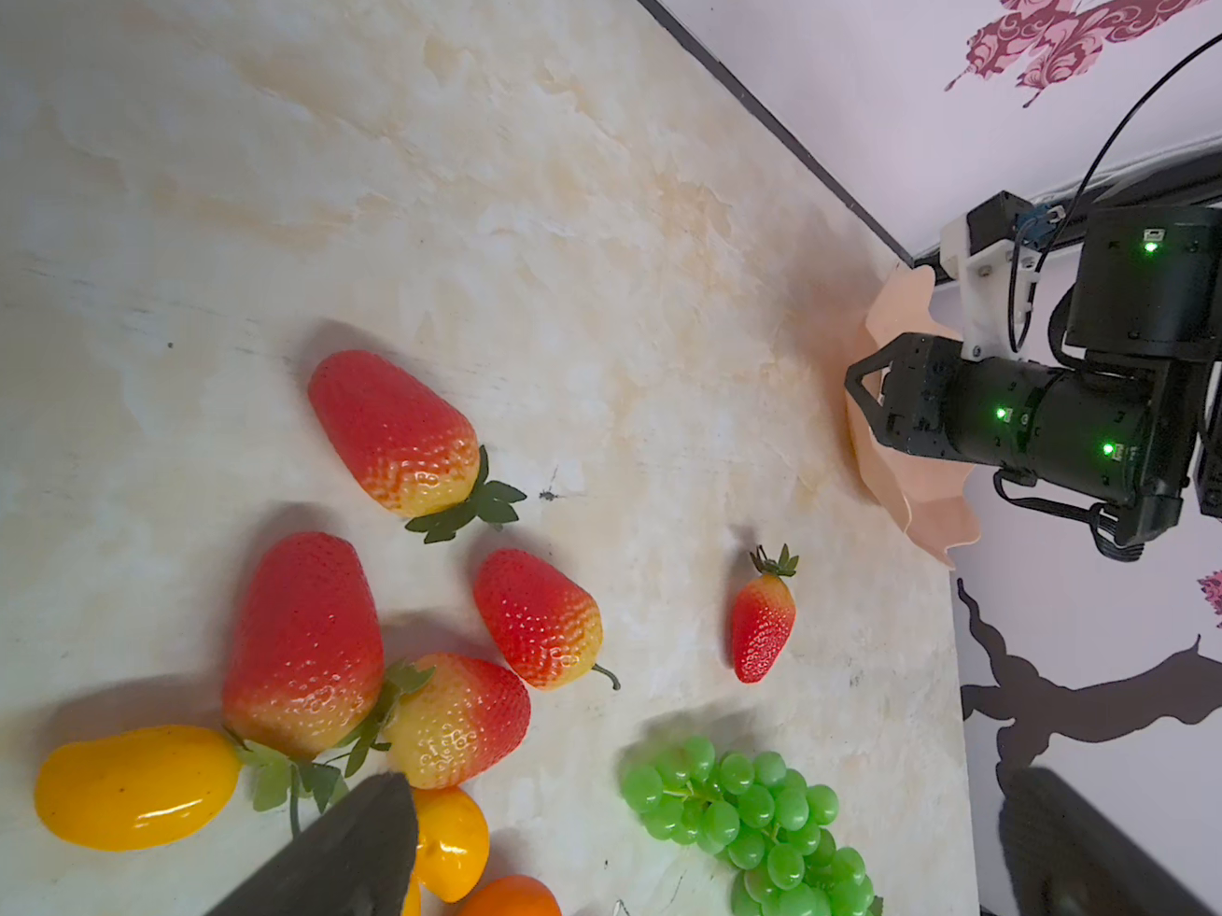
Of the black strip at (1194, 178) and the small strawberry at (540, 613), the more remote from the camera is the black strip.
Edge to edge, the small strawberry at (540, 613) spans 4.0 cm.
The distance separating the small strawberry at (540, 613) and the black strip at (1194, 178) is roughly 81.8 cm.
